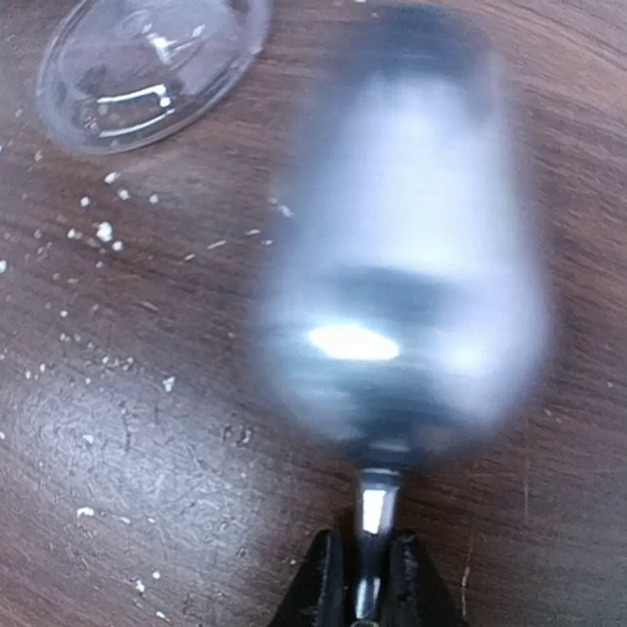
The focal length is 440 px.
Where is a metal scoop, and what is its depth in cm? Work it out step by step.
Position in the image: (402, 320)
Edge pixels: (257, 335), (544, 285)
Size in the image = √((544 - 257)² + (335 - 285)²) = 291 px
True size ≈ 7.0 cm
Depth = focal length · true size / size in the image = 440 · 7.0 / 291 = 10.6 cm
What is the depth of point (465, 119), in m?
0.107
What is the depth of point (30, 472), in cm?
9.6
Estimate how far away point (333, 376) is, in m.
0.099
